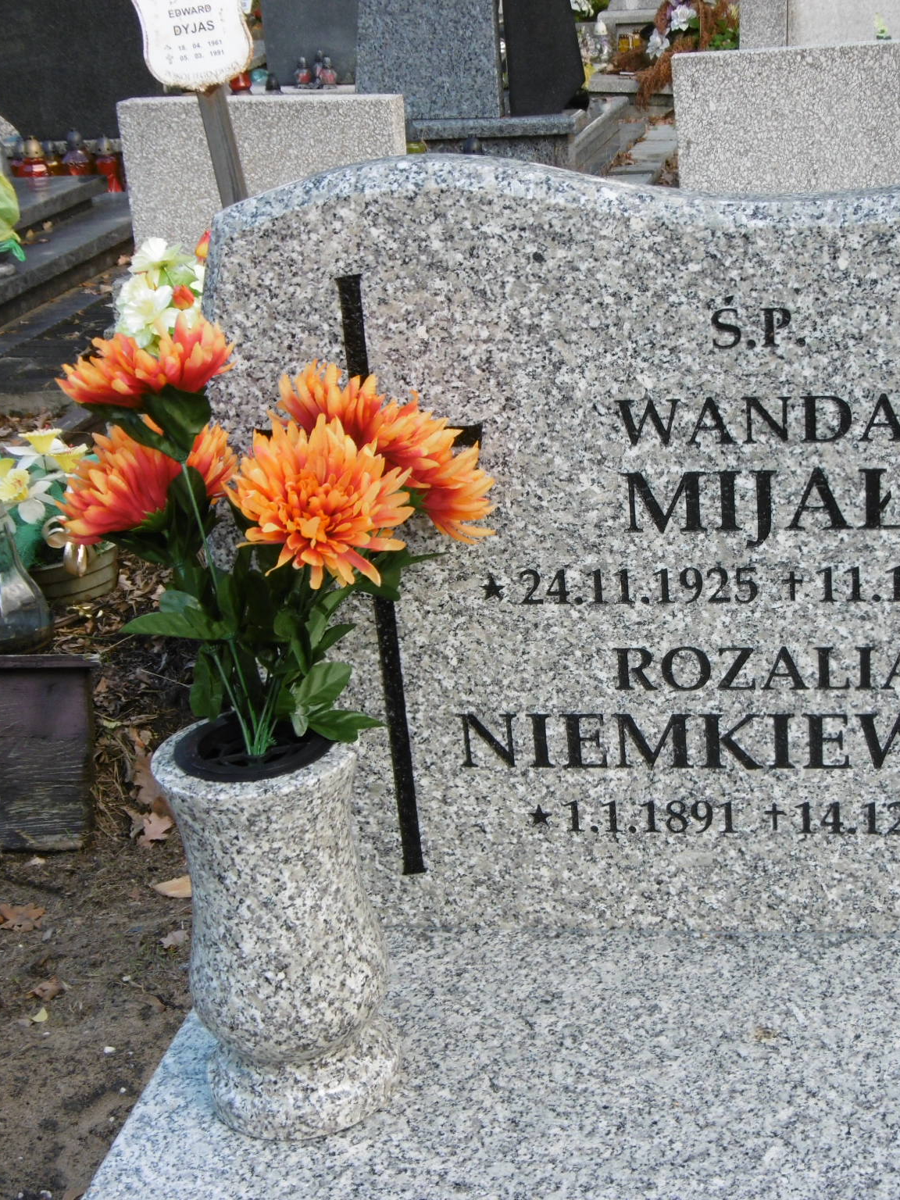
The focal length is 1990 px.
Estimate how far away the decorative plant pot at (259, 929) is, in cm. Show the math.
Edge pixels: (219, 719), (283, 1138)
Real span: about 31.9 cm
Apparent span = sqrt((283 - 219)^2 + (1138 - 719)^2) = 424 px
Distance from the camera = focal length * real span / apparent span = 1990 * 31.9 / 424 = 149.7 cm
